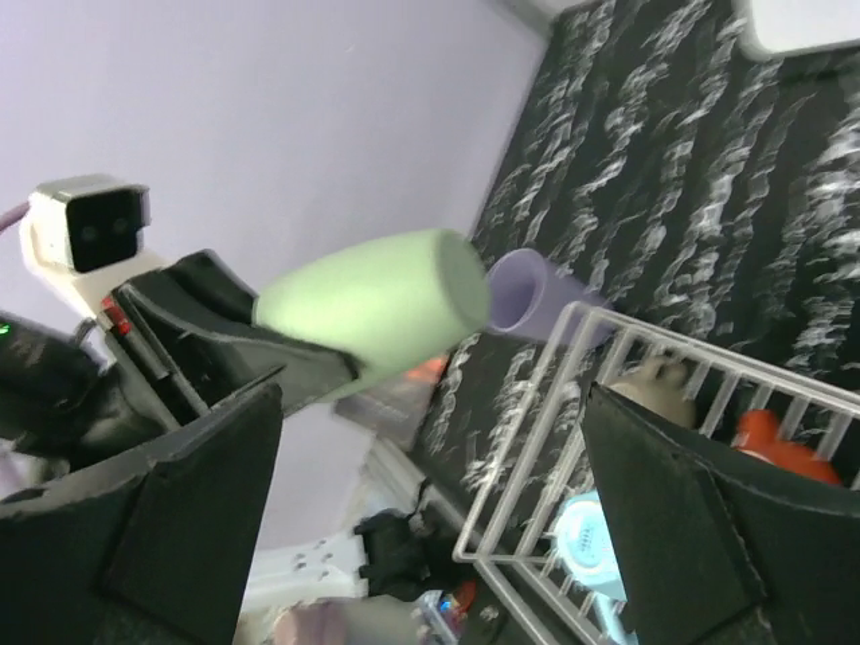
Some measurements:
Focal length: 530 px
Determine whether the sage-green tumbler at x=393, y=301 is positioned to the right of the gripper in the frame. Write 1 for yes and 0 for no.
0

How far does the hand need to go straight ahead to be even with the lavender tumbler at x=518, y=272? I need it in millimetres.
327

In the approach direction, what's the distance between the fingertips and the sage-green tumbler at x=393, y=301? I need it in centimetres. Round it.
8

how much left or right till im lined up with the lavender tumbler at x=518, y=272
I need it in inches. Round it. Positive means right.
4

